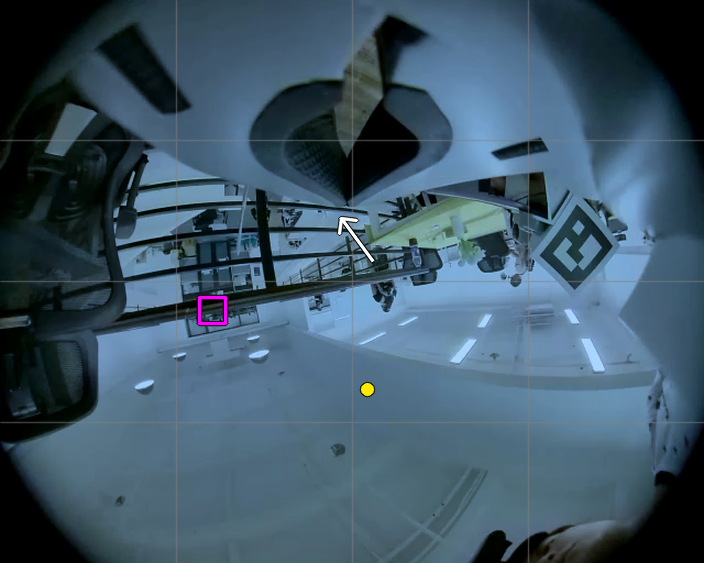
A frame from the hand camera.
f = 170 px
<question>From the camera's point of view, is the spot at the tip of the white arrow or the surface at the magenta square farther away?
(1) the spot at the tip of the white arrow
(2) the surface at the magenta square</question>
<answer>(1)</answer>
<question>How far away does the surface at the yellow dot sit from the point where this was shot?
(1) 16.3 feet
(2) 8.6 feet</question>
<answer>(2)</answer>
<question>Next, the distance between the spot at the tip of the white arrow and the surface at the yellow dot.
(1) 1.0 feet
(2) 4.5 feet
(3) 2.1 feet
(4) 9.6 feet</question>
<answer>(4)</answer>
